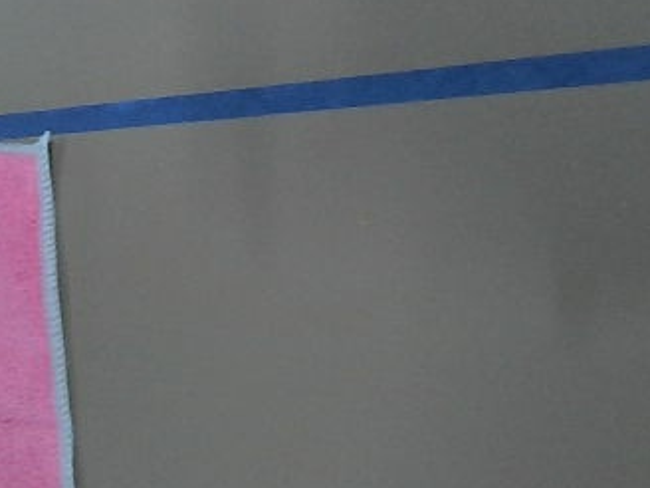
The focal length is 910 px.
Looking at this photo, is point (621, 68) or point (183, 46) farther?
point (183, 46)

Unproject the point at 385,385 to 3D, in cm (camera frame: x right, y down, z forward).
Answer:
(1.9, 4.5, 29.7)

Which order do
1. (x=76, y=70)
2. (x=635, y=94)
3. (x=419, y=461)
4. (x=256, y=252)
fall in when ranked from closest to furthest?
(x=635, y=94) → (x=419, y=461) → (x=256, y=252) → (x=76, y=70)

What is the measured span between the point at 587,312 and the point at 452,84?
7.9 cm

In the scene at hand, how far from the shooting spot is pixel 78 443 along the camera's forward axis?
0.345m

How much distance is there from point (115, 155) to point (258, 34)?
0.072m

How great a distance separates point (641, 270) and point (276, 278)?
115 mm

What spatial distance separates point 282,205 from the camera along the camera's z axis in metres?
0.309

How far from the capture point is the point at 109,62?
0.335m

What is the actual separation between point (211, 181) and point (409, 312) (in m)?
0.084

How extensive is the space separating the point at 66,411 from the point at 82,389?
0.010 meters

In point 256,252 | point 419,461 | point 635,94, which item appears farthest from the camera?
point 256,252

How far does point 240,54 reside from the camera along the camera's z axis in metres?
0.314

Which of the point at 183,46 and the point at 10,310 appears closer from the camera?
the point at 183,46

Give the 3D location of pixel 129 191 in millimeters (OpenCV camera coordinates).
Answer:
(-72, -19, 334)

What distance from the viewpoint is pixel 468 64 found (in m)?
0.283

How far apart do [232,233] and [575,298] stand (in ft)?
0.379

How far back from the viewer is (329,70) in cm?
30.1

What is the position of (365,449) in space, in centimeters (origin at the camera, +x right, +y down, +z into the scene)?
(1.3, 6.6, 30.1)

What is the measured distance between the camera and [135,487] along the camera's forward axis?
33.6 cm

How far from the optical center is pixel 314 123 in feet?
0.996

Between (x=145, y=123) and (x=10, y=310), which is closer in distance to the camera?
(x=145, y=123)

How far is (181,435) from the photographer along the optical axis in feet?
1.075
